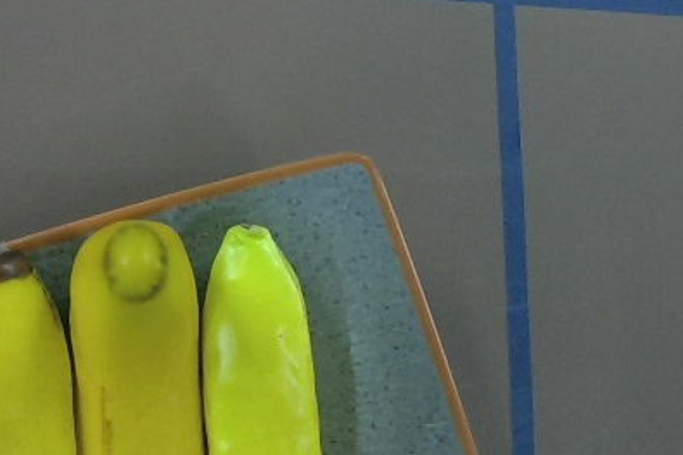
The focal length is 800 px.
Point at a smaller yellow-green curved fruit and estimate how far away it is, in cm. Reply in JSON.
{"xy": [134, 291], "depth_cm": 23.0}
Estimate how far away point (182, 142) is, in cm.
31.5
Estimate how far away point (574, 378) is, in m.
0.344
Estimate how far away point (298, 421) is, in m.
0.244
